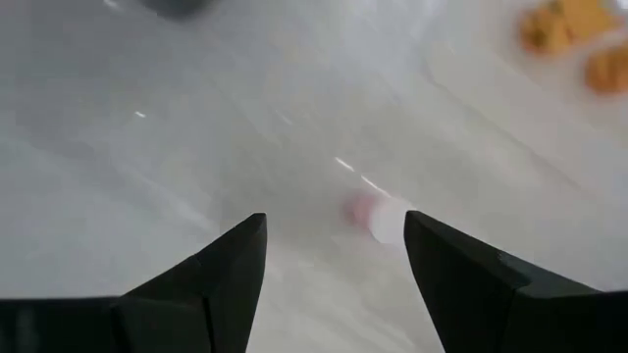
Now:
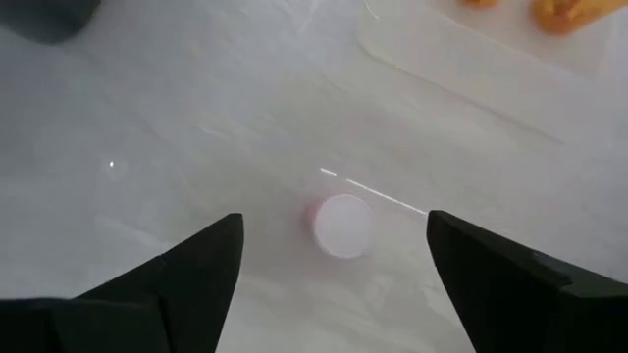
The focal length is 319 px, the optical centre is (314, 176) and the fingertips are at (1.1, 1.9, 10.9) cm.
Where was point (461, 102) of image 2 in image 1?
[505, 138]
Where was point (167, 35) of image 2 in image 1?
[268, 30]
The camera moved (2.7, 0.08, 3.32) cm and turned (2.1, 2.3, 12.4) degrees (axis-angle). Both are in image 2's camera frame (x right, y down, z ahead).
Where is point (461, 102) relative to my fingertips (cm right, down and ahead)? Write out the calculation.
Match in image 1: (505, 138)
Lens distortion: small
With the camera's turn undone = (505, 138) rotated by (-2.1, -2.3, -12.4) degrees = (476, 113)
Disparity in x = 476 - 461 = 15 px
Pixels from centre = 476 - 314 = 162 px
Depth = (focal length × move right - pixels from centre × move ahead) / disparity = (319 × 2.7 - 162 × 3.32) / 15 = (861.3 - 537.84) / 15 = 323.46 / 15 = 21.6 cm
Right of the camera = (x - centre x) × depth / focal length = (461 - 314) × 21.6 / 319 = 10.0 cm
Down from the camera = (y - centre y) × depth / focal length = (102 - 176) × 21.6 / 319 = -5.0 cm
Offset = (right, down, depth) - fingertips = (10.0, -5.0, 21.6) - (1.1, 1.9, 10.9) = (8.9, -6.9, 10.7) cm
Is that point where the fingertips would close? no
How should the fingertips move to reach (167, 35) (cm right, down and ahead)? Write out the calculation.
Match in image 1: (268, 30)
Lens distortion: small
With the camera's turn undone = (268, 30) rotated by (-2.1, -2.3, -12.4) degrees = (227, 57)
Disparity in x = 227 - 167 = 60 px
Pixels from centre = 227 - 314 = -87 px
Depth = (focal length × move right - pixels from centre × move ahead) / disparity = (319 × 2.7 - (-87) × 3.32) / 60 = (861.3 - (-288.84)) / 60 = 1150.14 / 60 = 19.2 cm
Right of the camera = (x - centre x) × depth / focal length = (167 - 314) × 19.2 / 319 = -8.8 cm
Down from the camera = (y - centre y) × depth / focal length = (35 - 176) × 19.2 / 319 = -8.5 cm
Offset = (right, down, depth) - fingertips = (-8.8, -8.5, 19.2) - (1.1, 1.9, 10.9) = (-9.9, -10.4, 8.3) cm
Is that point where the fingertips would close? no
